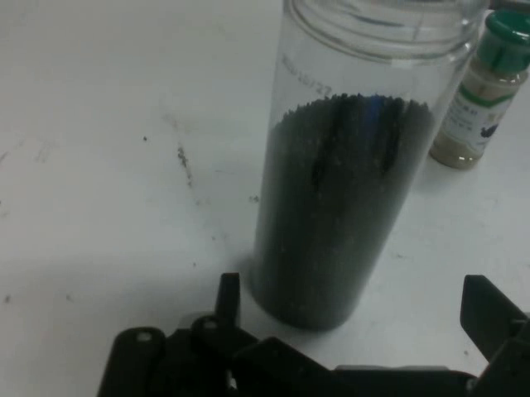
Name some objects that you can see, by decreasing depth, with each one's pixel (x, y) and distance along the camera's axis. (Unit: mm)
1. green-capped spice bottle: [497, 71]; 311 mm
2. clear jar: [362, 88]; 156 mm

